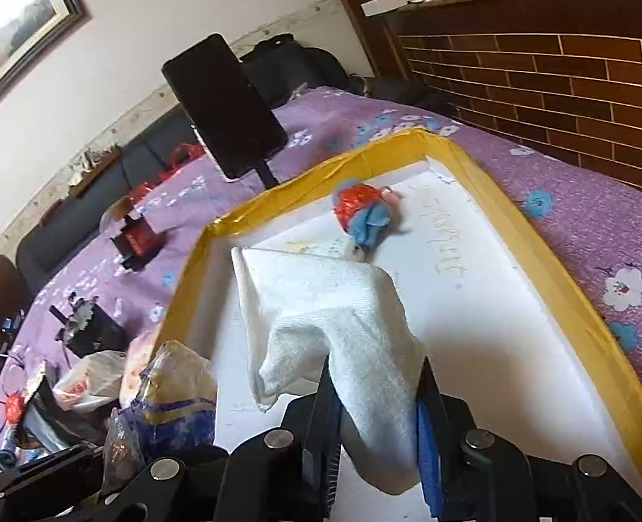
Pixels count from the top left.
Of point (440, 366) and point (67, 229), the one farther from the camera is point (67, 229).
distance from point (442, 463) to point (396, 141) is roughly 11.1 inches
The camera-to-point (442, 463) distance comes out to 2.7 inches.
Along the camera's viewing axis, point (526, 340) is 6.1 inches out.
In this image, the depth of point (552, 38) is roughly 24.2 inches.
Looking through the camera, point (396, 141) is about 12.1 inches away.
